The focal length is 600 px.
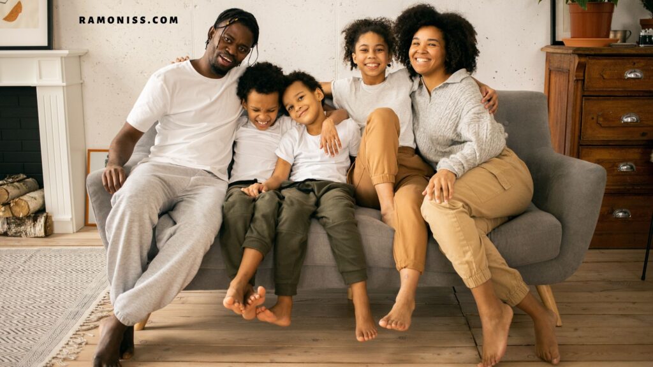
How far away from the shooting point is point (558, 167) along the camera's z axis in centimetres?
219

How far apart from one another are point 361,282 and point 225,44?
1084mm

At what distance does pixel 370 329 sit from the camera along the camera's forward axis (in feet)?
6.31

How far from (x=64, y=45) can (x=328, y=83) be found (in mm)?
1772

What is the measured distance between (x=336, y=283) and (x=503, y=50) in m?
1.96

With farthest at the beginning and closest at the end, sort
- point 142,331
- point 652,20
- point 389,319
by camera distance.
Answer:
point 652,20 > point 142,331 > point 389,319

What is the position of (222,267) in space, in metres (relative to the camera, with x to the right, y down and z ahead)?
(-0.35, 0.28, 2.03)

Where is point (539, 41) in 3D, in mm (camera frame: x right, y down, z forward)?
(1183, -789, 3361)

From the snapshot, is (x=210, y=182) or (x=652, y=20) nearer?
(x=210, y=182)

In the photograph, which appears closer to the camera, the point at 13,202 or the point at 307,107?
the point at 307,107

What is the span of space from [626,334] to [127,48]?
113 inches

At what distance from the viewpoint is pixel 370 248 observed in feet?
6.59

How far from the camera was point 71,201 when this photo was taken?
3.38 m

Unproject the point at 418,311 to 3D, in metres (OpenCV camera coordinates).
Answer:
(0.35, 0.49, 2.33)

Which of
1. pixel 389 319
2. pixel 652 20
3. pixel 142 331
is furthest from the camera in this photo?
pixel 652 20

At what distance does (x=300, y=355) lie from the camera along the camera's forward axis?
6.53ft

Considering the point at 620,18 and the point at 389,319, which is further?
the point at 620,18

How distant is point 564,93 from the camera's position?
3076mm

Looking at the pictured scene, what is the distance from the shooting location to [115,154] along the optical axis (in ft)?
7.18

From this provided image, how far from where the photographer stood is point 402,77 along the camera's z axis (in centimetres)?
247

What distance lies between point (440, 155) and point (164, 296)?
1.12 meters

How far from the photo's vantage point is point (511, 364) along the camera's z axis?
1.93 m

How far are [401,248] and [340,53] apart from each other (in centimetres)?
172
